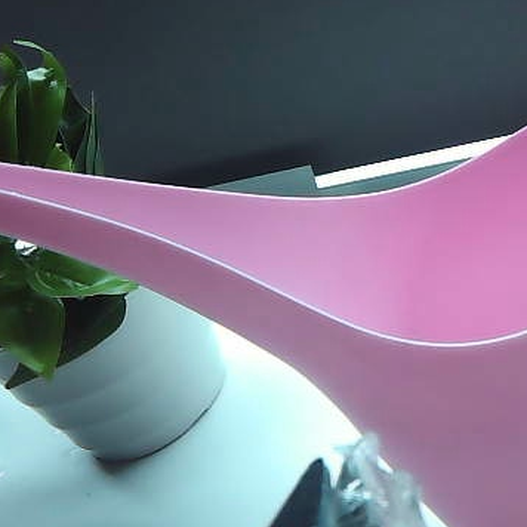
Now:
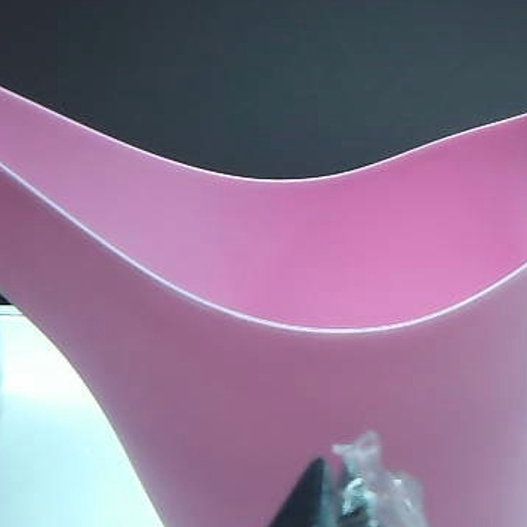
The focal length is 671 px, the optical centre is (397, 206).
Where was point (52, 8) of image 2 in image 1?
[160, 16]
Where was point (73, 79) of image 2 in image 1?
[194, 73]
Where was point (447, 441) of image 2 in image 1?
out of view
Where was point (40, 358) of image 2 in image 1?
hidden
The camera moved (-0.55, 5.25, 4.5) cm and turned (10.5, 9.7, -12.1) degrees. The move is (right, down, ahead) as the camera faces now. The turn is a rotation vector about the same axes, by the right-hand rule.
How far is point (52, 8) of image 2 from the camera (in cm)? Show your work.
Match in image 1: (160, 16)
Lens distortion: small
Without the rotation = (160, 16) rotated by (-10.5, -9.7, 12.1) degrees = (72, 76)
Shift in y = 76 − 8 = 68 px
Pixels from centre = 76 − 206 = -130 px
Depth = (focal length × move down − pixels from centre × move ahead) ÷ shift = (671 × 5.25 − (-130) × 4.5) ÷ 68 = (3522.75 − (-585)) ÷ 68 = 4107.75 ÷ 68 = 60.4 cm
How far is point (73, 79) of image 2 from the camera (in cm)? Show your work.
Match in image 1: (194, 73)
Lens distortion: small
Without the rotation = (194, 73) rotated by (-10.5, -9.7, 12.1) degrees = (91, 139)
Shift in y = 139 − 79 = 60 px
Pixels from centre = 139 − 206 = -67 px
Depth = (focal length × move down − pixels from centre × move ahead) ÷ shift = (671 × 5.25 − (-67) × 4.5) ÷ 60 = (3522.75 − (-301.5)) ÷ 60 = 3824.25 ÷ 60 = 63.7 cm
